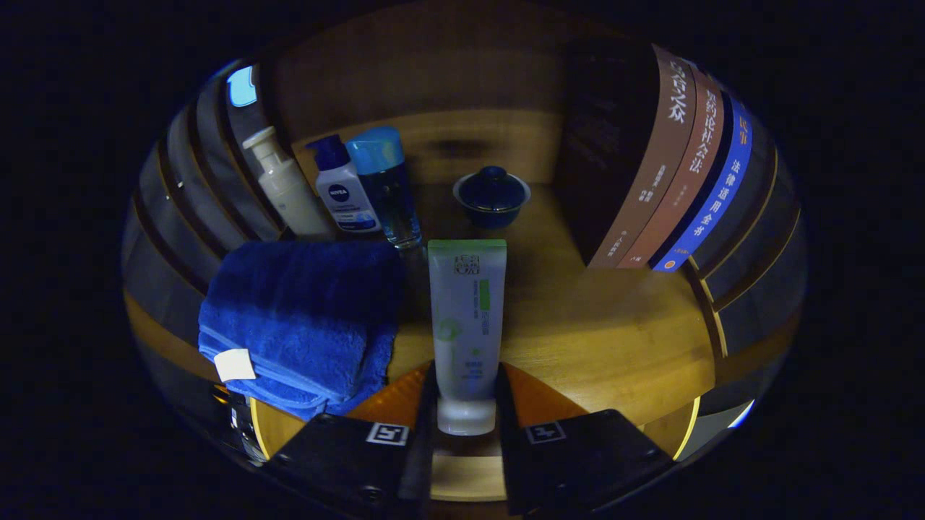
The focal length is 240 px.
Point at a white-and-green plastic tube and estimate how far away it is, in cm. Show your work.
Position in the image: (466, 326)
Edge pixels: (433, 337), (501, 337)
Span in the image = 501 - 433 = 68 px
True span ≈ 3.3 cm
Distance = focal length · true span / span in the image = 240 · 3.3 / 68 = 11.6 cm
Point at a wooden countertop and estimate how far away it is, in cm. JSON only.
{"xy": [600, 326], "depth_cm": 17.7}
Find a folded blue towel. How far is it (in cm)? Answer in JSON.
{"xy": [303, 317], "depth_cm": 12.8}
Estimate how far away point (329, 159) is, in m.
0.165
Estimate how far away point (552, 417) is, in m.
0.071
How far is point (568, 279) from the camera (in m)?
0.209
